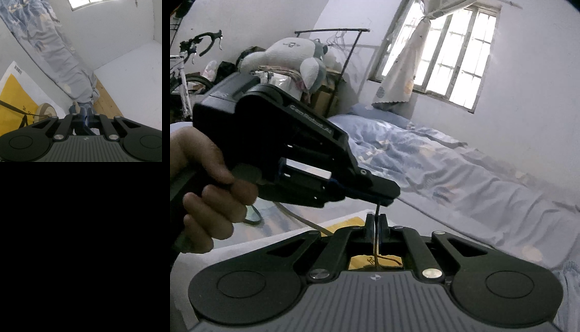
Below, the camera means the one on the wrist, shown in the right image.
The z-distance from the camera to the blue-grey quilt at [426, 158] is 878 millimetres.
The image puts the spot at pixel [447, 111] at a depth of 1289 millimetres.
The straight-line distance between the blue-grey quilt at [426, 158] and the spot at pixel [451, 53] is 1146 millimetres.
